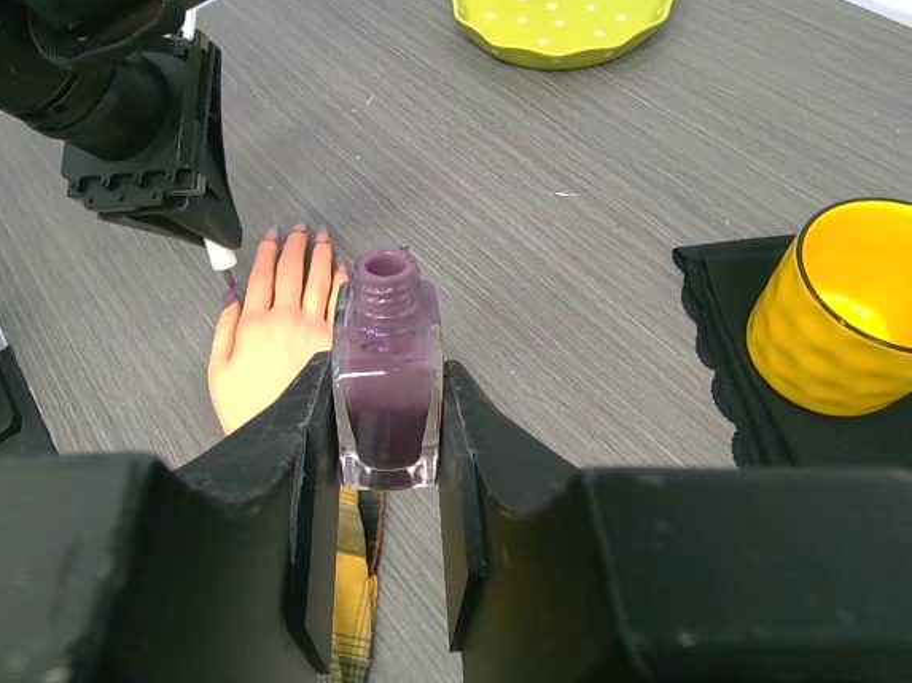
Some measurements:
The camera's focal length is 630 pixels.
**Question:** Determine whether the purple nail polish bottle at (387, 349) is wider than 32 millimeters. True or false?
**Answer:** False.

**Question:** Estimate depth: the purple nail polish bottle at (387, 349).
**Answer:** 11.2 centimeters.

